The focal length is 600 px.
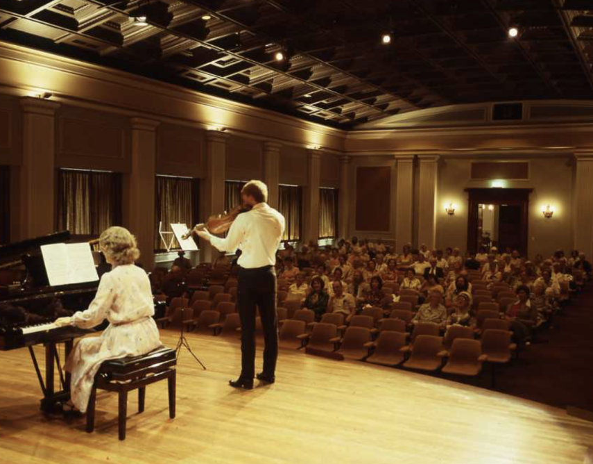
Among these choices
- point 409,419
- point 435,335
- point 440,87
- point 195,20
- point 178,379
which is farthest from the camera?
point 440,87

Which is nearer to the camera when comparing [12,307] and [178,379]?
[12,307]

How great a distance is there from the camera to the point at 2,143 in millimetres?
10318

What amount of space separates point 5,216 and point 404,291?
705cm

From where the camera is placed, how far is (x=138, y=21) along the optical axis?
34.0 feet

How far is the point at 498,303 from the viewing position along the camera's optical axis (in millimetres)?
10016

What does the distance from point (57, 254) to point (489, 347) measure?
513cm

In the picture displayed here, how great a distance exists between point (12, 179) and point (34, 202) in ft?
1.77

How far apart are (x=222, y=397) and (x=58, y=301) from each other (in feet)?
5.03

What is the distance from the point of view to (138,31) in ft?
37.0

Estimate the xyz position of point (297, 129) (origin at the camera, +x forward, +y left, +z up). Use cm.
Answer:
(1874, -5, 320)

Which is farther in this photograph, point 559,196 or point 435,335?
point 559,196

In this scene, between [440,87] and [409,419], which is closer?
[409,419]

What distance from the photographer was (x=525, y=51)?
13224 millimetres

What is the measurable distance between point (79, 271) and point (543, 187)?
17.5m

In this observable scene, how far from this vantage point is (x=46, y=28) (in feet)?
33.9

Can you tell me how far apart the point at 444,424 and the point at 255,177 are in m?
13.0

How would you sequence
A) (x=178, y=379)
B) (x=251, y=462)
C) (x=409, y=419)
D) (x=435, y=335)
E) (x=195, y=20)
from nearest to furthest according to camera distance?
(x=251, y=462) < (x=409, y=419) < (x=178, y=379) < (x=435, y=335) < (x=195, y=20)

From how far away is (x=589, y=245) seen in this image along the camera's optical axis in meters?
18.1

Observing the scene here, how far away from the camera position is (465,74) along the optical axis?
51.6 feet

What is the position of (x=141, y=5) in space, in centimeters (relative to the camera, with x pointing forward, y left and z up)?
(1016, 260, 381)

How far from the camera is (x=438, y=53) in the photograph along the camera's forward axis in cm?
1358

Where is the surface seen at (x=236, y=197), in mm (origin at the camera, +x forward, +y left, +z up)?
(16779, 1656, 958)
